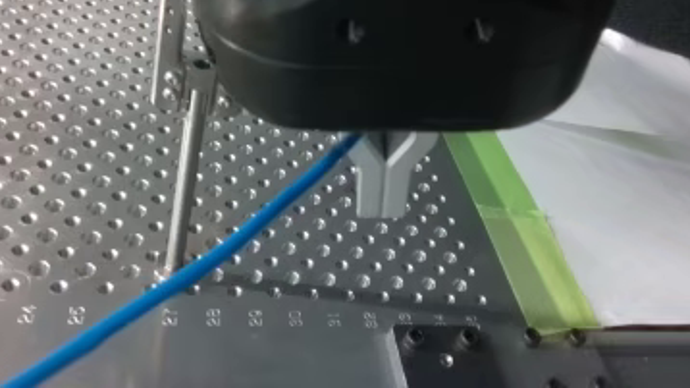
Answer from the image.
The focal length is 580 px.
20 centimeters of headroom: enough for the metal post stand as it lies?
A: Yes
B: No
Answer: A
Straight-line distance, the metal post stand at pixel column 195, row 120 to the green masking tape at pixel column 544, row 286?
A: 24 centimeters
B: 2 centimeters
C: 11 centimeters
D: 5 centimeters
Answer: A
